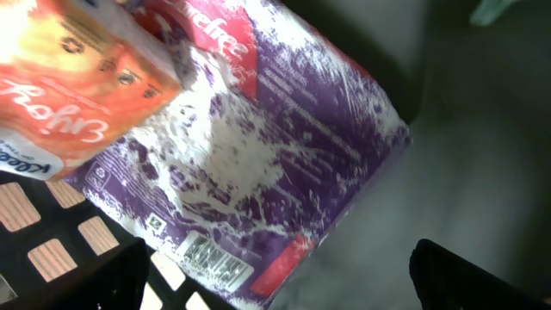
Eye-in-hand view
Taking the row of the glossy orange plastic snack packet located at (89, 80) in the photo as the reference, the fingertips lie below it.
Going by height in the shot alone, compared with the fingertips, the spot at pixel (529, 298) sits lower.
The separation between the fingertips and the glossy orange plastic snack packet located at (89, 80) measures 8.1 cm.
